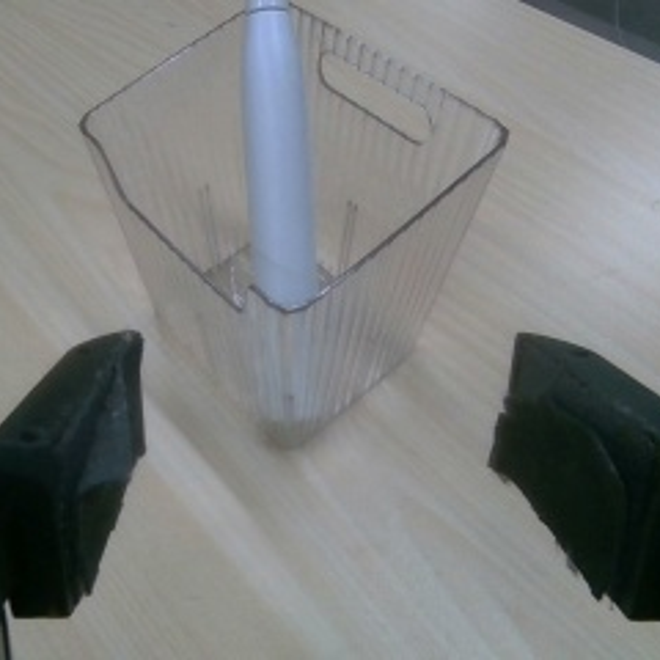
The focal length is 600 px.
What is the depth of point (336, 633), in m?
0.207
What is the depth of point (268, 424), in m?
0.240
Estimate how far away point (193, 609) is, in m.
0.213
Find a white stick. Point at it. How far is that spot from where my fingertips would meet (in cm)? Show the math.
Where the fingertips would meet: at (315, 364), depth ≈ 11.2 cm
White stick: at (276, 127), depth ≈ 20.3 cm
Ahead = object depth − fingertip depth = 20.3 − 11.2 = 9.1 cm
Right of the fingertips ≈ -0.6 cm
Down from the fingertips ≈ -7.5 cm
Distance = √(ahead² + right² + down²) = √(9.1² + (-0.6)² + (-7.5)²) = 11.8 cm
